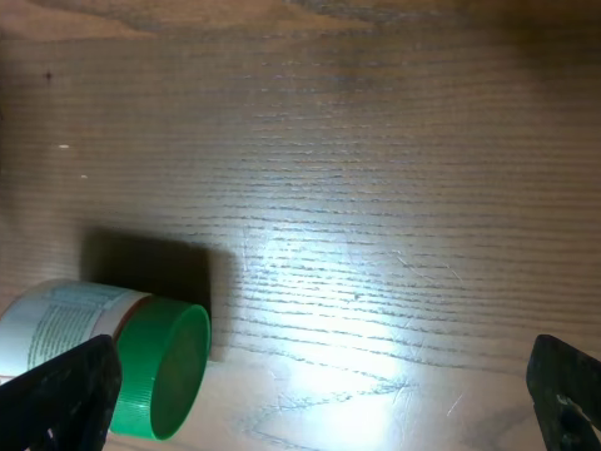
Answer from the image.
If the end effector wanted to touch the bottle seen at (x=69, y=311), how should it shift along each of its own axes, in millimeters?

115 left, 42 down and 79 forward

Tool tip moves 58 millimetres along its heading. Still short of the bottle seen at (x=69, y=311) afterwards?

yes

